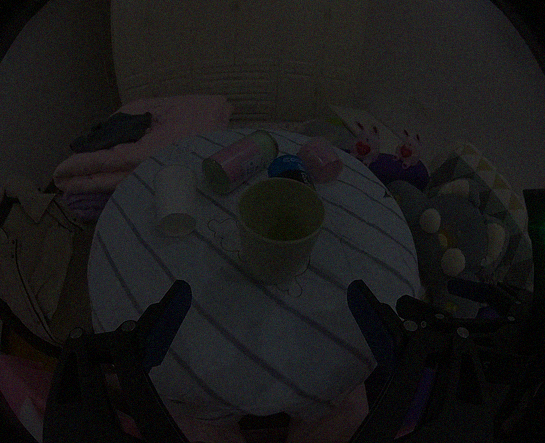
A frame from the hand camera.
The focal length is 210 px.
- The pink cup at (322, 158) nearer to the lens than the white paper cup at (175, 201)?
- No.
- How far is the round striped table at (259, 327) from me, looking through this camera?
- 20.2 cm, roughly.
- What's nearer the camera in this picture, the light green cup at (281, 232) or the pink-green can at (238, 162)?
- The light green cup is nearer the lens.
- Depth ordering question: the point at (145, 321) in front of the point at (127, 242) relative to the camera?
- Yes.
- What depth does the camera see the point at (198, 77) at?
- 149.9 cm or so.
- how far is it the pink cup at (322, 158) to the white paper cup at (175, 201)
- About 24.4 cm.
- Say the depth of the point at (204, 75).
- About 149.3 cm.
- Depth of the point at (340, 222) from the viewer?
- Depth: 30.7 cm.
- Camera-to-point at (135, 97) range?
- Somewhere near 149.5 cm.
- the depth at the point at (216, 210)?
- I'd say 31.4 cm.
